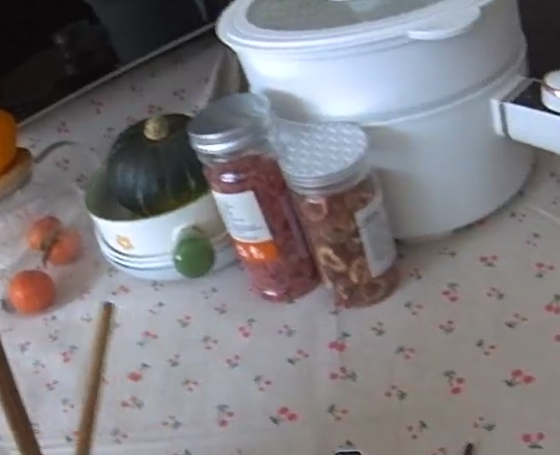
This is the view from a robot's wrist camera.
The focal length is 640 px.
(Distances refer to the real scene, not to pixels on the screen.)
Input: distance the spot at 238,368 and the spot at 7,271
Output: 25.5 centimeters.
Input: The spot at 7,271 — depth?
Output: 55.4 centimeters.
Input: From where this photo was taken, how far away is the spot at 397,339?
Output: 42.9 centimeters.
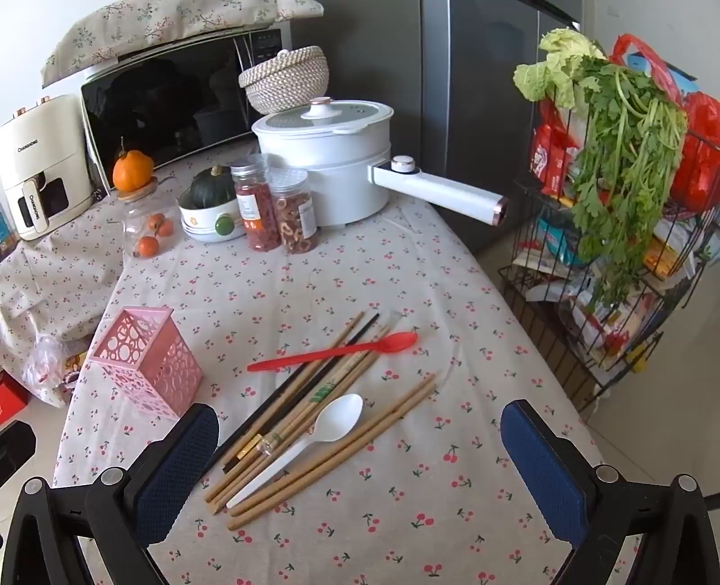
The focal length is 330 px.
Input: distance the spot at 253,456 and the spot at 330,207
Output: 38.3 centimeters.
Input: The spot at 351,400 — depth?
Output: 31.1 centimeters.
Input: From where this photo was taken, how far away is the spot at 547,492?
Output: 6.1 centimeters.
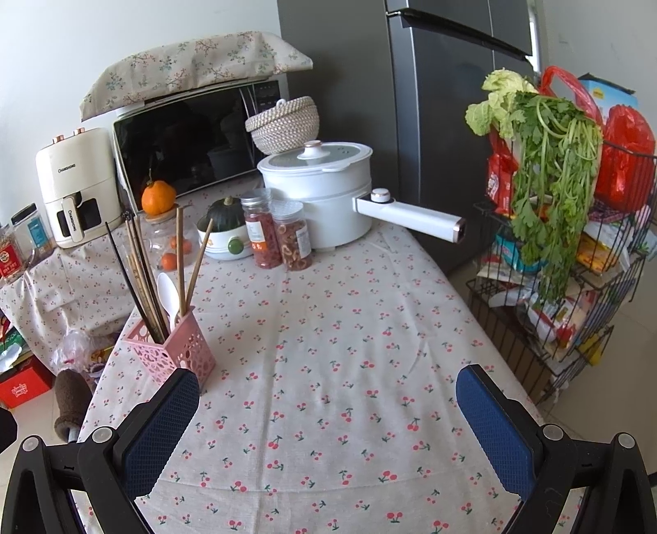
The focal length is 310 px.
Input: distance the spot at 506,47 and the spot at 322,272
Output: 104.8 centimeters.
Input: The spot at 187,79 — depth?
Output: 56.2 centimeters.
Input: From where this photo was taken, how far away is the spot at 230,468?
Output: 27.4 centimeters.
